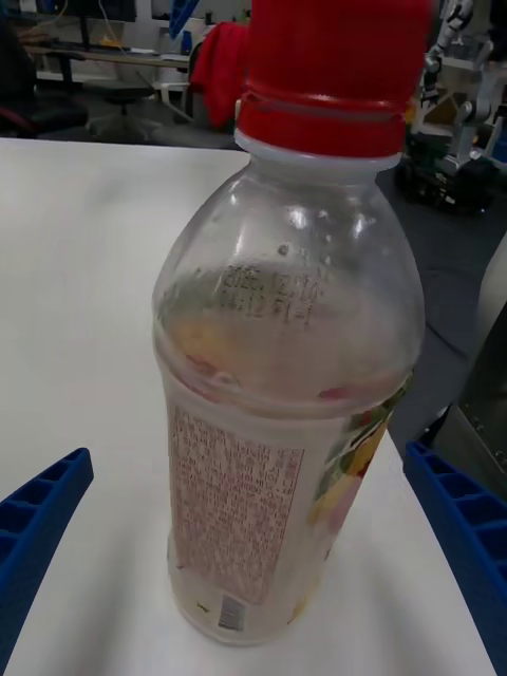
[INFO] camera-to-bottle near (285, 424) distance: 9 cm
[INFO] camera-to-pixel (162, 246) distance: 44 cm
[INFO] camera-to-pixel (20, 339) distance: 30 cm
[INFO] camera-to-pixel (152, 653) distance: 16 cm
[INFO] camera-to-pixel (207, 5) distance: 290 cm
[INFO] camera-to-pixel (135, 113) distance: 342 cm
[INFO] range to pixel (261, 60): 7 cm
[INFO] true distance pixel (261, 60) to the bottle near (285, 424): 7 cm
